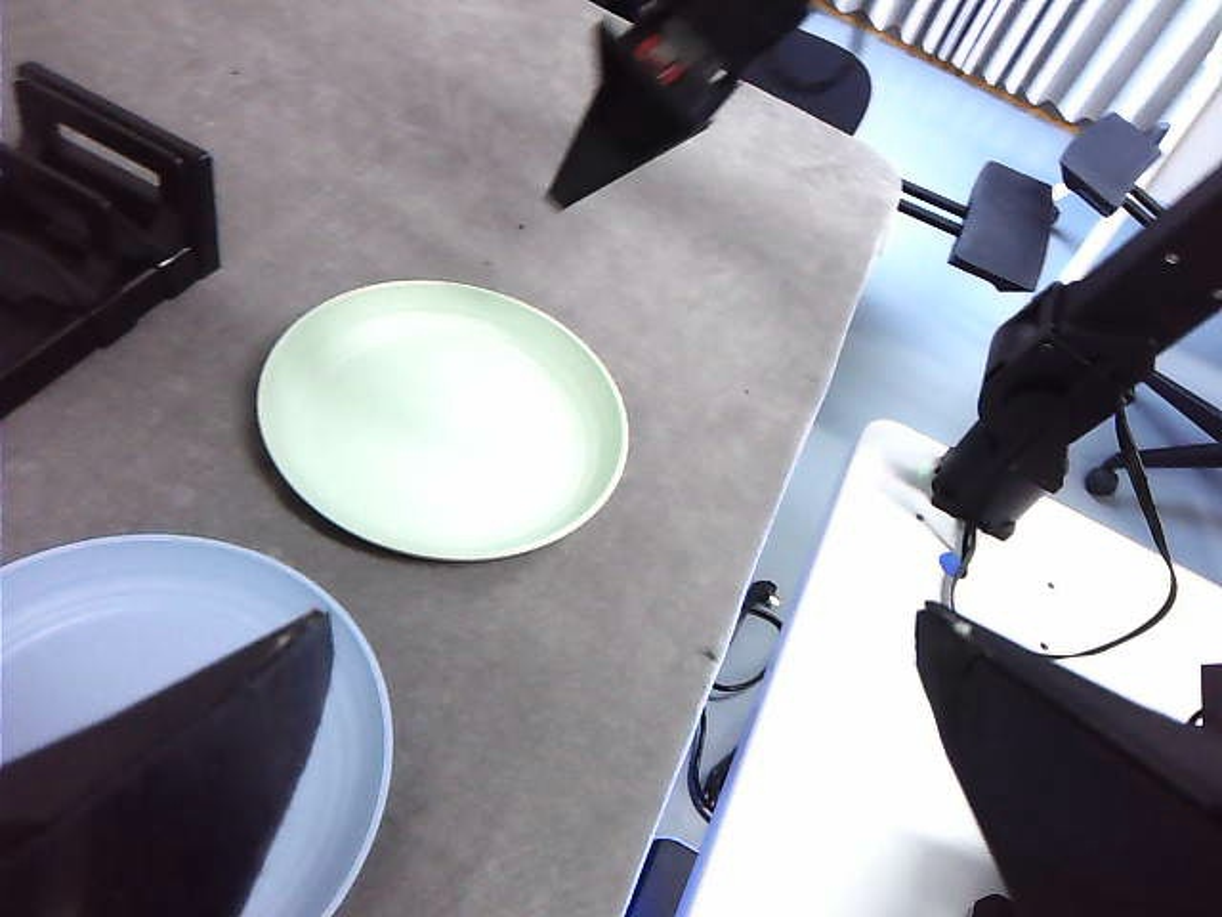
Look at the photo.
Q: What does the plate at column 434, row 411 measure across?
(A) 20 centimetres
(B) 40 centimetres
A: A
